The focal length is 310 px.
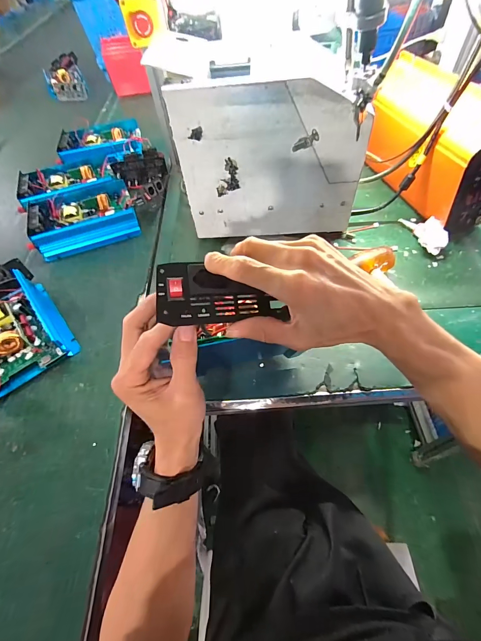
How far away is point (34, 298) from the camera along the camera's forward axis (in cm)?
56.7

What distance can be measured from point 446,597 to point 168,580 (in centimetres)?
103.1

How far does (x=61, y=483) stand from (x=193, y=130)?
0.556 meters

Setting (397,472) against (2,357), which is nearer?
(2,357)

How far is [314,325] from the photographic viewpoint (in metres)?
0.249

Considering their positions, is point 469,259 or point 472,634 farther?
point 472,634

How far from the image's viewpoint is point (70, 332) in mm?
569

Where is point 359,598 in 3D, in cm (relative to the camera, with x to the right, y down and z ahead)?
(16.1, 37.7, 41.8)

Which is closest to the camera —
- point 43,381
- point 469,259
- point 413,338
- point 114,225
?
point 413,338

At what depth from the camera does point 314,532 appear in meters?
0.459

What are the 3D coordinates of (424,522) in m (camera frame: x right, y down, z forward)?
(0.572, 0.629, 0.958)

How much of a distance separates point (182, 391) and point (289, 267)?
13.7 centimetres

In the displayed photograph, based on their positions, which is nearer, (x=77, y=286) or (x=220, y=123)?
(x=220, y=123)

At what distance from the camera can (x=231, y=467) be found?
50.6 centimetres

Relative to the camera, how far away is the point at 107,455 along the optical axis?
437 mm

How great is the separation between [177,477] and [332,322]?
0.205m

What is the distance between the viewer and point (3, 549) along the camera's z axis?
15.16 inches

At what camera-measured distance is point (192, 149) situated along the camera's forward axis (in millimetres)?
510

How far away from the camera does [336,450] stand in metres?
1.092

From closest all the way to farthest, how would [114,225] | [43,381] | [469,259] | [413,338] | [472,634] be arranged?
[413,338] → [43,381] → [469,259] → [114,225] → [472,634]

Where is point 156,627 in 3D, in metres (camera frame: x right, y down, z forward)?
(-0.076, 0.280, 0.281)

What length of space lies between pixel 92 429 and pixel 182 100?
509 mm

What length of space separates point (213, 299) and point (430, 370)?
0.648 ft
